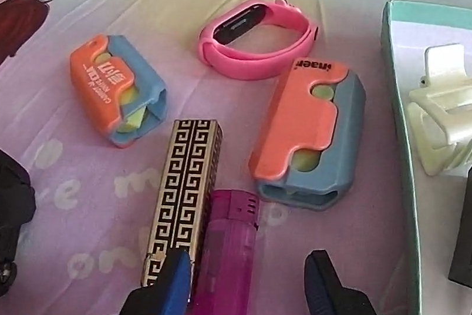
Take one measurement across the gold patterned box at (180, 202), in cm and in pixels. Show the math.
Actual span ≈ 2.2 cm
Endpoints: (156, 198), (208, 208)
Span in the image = √((208 − 156)² + (208 − 198)²) = 53 px
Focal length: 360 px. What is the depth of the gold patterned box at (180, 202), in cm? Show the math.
Depth = focal length × actual span / span in the image = 360 × 2.2 / 53 = 14.9 cm
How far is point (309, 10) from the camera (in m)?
0.215
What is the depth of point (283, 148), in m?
0.142
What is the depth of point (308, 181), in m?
0.135
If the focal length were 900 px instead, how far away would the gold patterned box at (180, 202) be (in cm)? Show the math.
Depth = focal length × actual span / span in the image = 900 × 2.2 / 53 = 37.4 cm
